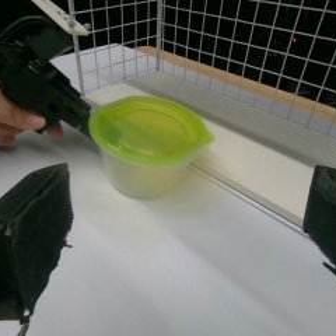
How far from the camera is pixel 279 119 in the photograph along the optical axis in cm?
40.3

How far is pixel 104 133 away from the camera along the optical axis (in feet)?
0.95

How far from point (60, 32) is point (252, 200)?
234 mm

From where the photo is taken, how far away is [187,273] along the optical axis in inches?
9.09

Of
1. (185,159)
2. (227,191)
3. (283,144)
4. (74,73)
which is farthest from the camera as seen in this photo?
(74,73)

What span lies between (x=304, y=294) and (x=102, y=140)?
0.20 m

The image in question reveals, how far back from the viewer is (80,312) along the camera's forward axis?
20.2cm

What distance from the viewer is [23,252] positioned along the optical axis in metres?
0.07

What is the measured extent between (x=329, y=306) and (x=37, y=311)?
20.2 centimetres

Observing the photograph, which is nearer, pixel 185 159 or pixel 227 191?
pixel 185 159

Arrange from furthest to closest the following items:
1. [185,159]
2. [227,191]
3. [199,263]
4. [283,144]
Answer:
[283,144] > [227,191] > [185,159] > [199,263]

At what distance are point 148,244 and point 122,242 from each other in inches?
0.87

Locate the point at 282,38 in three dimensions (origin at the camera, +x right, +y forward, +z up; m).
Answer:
(0.174, 0.469, 0.198)

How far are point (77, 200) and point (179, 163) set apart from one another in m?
0.10

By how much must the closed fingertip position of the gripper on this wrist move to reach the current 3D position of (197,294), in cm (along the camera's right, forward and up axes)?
(1.6, 10.5, -8.4)

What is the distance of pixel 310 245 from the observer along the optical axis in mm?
258

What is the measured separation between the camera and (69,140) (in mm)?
367

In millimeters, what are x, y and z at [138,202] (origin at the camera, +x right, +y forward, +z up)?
(-29, 289, -33)

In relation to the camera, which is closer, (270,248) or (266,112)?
(270,248)

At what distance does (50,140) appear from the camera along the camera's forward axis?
1.197 feet

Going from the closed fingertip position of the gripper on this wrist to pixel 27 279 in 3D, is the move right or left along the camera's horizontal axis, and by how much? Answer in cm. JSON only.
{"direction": "left", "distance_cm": 3.7}

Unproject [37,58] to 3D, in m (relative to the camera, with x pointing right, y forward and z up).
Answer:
(-0.121, 0.276, 0.102)

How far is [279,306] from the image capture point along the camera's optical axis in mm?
215

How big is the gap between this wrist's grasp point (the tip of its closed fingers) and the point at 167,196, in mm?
186

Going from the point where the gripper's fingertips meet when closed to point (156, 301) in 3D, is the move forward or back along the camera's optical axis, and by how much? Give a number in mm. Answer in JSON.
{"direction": "forward", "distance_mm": 99}

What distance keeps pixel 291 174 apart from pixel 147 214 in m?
0.15

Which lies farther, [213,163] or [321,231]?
[213,163]
